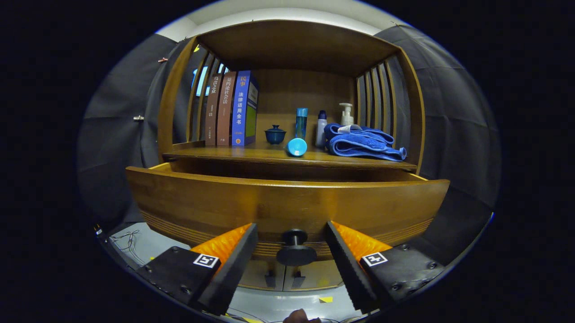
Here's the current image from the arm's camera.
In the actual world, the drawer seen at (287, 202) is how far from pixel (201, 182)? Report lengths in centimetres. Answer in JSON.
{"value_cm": 9.2}

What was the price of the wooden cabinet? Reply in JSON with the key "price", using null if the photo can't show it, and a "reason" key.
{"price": null, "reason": "The photo doesn't show what the cabinet cost."}

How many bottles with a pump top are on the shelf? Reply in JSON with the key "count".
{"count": 1}

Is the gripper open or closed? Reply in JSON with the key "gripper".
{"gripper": "open"}

